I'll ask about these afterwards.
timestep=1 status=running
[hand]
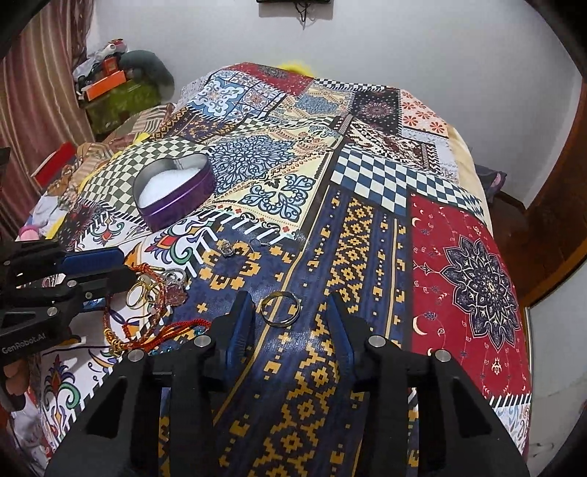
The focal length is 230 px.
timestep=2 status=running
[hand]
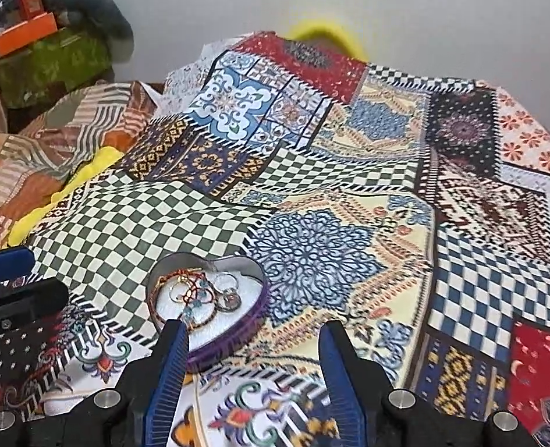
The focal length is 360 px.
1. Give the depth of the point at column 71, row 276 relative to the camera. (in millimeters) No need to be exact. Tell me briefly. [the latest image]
Close to 321 mm.
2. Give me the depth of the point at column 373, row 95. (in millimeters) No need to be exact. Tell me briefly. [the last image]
657 mm, roughly.
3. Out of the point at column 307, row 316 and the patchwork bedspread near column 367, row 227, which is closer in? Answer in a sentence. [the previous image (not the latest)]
The point at column 307, row 316 is nearer the lens.
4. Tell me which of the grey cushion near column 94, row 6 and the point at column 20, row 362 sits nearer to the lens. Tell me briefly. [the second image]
Closer: the point at column 20, row 362
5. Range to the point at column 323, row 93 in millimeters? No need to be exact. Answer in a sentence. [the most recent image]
The depth is 616 mm.
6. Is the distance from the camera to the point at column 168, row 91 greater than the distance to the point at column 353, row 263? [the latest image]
yes
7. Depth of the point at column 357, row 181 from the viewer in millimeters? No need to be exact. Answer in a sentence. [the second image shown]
Its depth is about 414 mm.
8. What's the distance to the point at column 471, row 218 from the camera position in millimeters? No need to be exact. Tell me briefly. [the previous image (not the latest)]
Depth: 199 mm.
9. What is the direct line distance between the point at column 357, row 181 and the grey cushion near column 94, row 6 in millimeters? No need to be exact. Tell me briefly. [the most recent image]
Estimated: 1457 mm.
